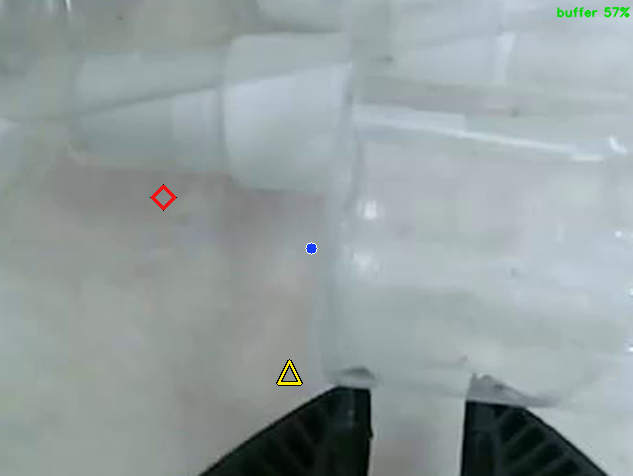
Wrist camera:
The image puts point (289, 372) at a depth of 16.3 cm.
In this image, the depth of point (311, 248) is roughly 16.5 cm.
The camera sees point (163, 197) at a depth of 16.9 cm.
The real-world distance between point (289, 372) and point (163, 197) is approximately 4.1 cm.
